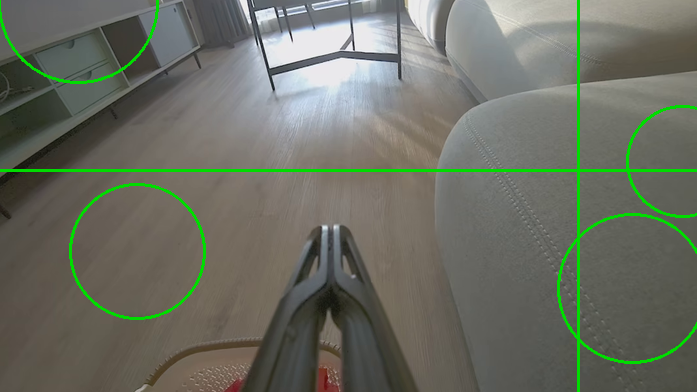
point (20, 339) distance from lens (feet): 2
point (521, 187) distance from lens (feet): 1
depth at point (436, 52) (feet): 6
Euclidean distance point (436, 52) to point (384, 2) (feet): 5
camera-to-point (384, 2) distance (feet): 10
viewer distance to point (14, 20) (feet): 5
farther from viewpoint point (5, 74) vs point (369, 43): point (369, 43)
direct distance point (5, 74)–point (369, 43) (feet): 7
